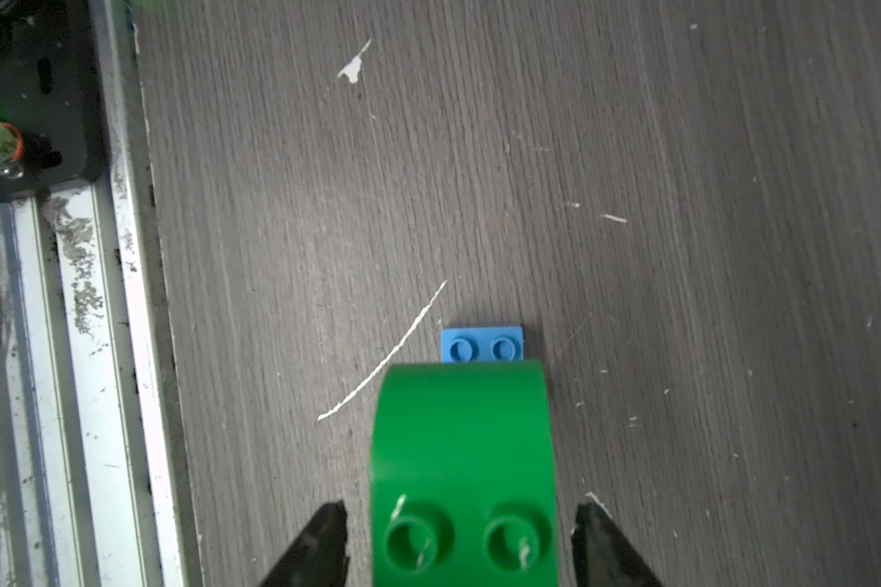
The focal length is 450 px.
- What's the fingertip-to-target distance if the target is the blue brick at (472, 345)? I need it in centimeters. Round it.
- Approx. 8 centimetres.
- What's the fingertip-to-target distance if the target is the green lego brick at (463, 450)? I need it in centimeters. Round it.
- Approx. 3 centimetres.
